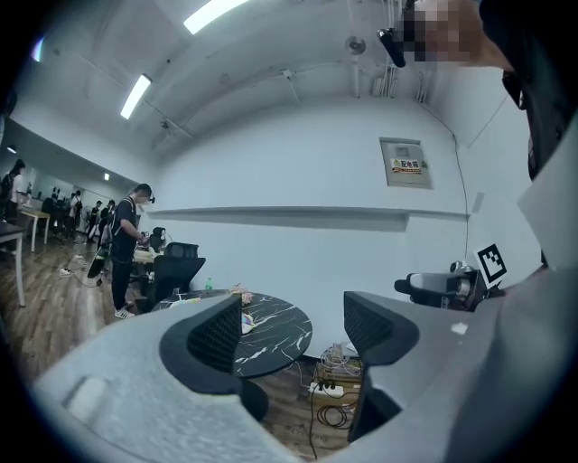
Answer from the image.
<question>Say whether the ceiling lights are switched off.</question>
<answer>No, they're on.</answer>
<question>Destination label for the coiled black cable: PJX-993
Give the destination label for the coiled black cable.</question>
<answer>PJX-993</answer>
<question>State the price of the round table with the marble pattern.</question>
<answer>Can't tell from the photo.</answer>
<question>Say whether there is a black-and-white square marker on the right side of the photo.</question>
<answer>Yes, there is.</answer>
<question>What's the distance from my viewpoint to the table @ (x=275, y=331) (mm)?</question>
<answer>523 millimeters.</answer>
